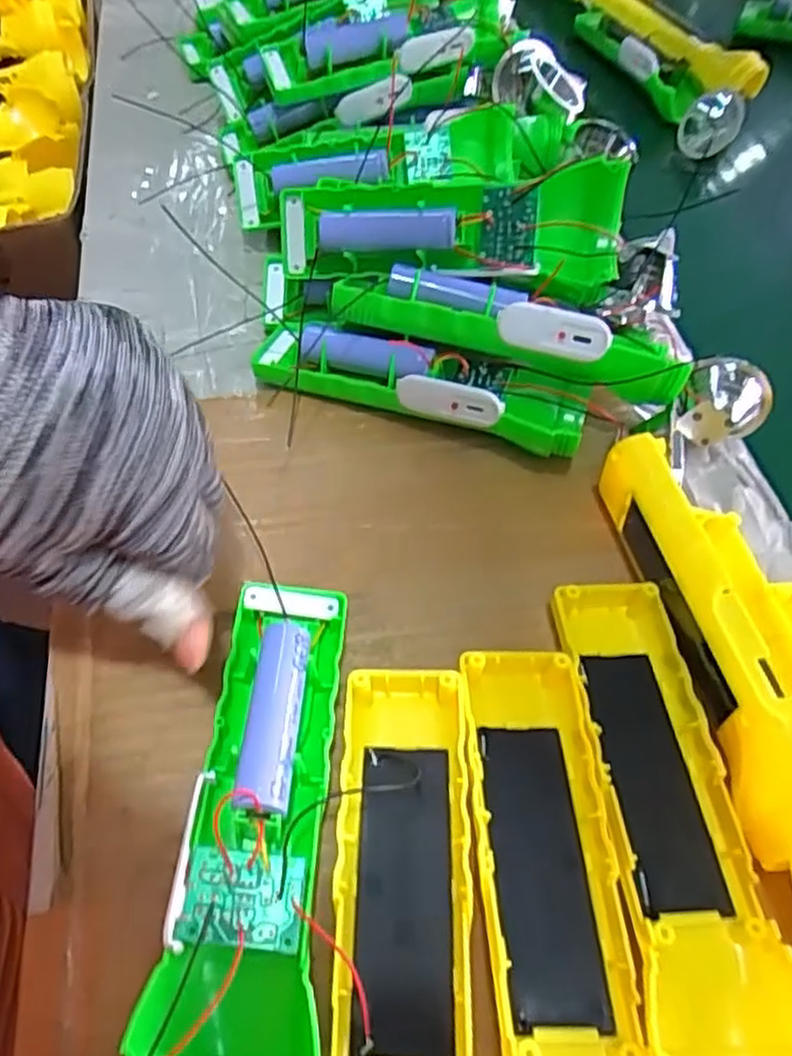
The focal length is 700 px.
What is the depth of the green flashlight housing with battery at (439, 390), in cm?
33.7
